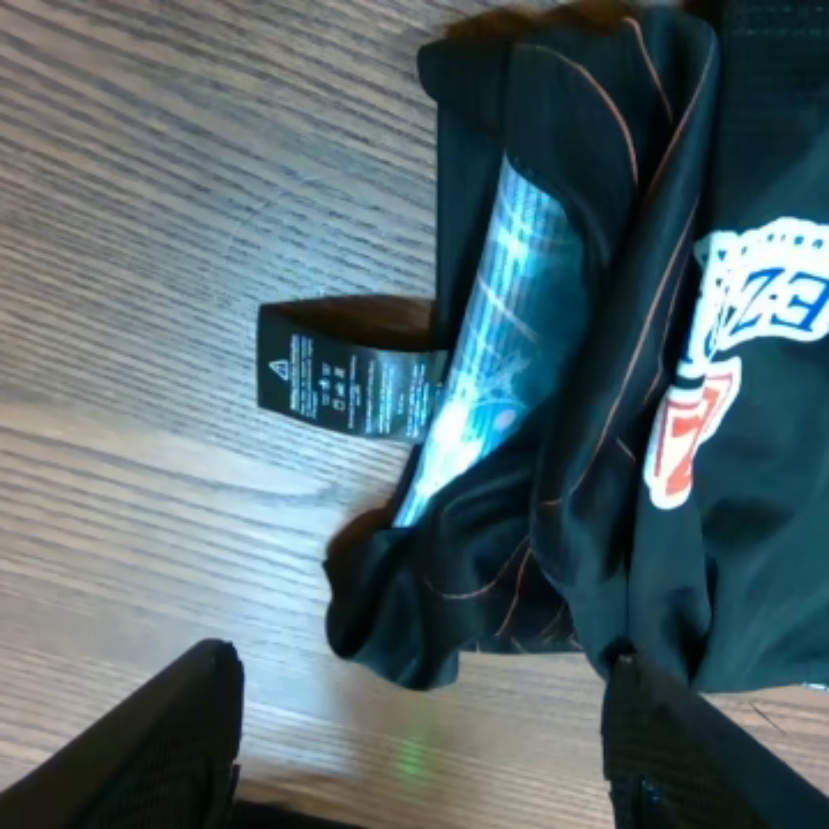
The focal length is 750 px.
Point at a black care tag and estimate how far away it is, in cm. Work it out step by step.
Pixel: (362, 390)
Endpoints: (259, 356), (434, 404)
Apparent size = sqrt((434 - 259)^2 + (404 - 356)^2) = 181 px
Physical size ≈ 4.4 cm
Depth = focal length * physical size / apparent size = 750 * 4.4 / 181 = 18.2 cm
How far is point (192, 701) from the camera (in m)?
0.076
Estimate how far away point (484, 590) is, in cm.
18.3
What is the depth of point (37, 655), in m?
0.270
